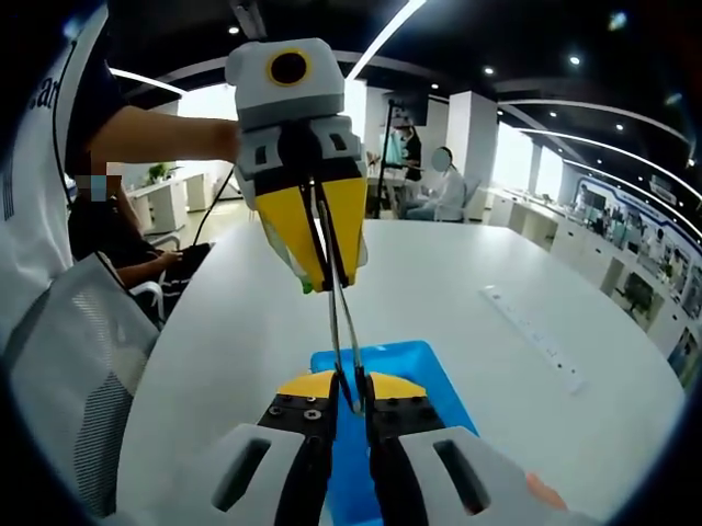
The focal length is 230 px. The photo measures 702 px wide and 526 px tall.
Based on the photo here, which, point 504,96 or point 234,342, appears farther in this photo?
point 504,96

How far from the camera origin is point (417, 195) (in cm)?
249.5

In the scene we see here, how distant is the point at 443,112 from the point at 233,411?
4.937 meters

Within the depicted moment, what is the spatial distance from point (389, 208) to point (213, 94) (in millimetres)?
3907

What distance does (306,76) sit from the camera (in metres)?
0.113

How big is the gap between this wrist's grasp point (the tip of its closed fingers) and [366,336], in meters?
0.180

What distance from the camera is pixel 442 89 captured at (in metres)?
3.052

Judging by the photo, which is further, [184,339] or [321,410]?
[184,339]

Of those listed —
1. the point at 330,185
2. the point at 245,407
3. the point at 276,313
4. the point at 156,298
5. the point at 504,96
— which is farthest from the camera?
the point at 504,96

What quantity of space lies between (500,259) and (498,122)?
4.736 metres

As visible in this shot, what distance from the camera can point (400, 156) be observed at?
5.545 feet

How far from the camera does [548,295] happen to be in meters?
0.421

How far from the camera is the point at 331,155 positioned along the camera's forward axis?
0.380 ft

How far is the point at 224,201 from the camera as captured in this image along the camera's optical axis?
3.851 m

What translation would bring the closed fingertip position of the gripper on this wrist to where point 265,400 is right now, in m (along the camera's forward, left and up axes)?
(0.076, 0.094, -0.075)

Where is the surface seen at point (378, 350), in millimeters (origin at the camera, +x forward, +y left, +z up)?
(219, -26, -80)

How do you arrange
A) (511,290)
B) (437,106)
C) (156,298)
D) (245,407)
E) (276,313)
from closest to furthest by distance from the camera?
(245,407), (276,313), (511,290), (156,298), (437,106)

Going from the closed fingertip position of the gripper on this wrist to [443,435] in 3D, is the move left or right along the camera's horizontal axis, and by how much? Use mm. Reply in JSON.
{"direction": "right", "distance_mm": 23}

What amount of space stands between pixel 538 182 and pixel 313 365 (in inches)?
242.27

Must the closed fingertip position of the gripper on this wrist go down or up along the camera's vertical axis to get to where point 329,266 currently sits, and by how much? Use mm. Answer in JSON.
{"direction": "up", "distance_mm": 62}

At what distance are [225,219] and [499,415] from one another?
345.3cm

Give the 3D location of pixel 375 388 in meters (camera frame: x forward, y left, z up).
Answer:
(0.089, -0.010, -0.051)

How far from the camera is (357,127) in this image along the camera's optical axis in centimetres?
369.6

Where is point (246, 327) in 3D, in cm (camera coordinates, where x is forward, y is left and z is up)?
(29.4, 15.0, -8.2)

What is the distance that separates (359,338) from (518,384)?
0.232 metres

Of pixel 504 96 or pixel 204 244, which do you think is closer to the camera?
pixel 204 244

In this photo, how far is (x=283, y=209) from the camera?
0.306ft
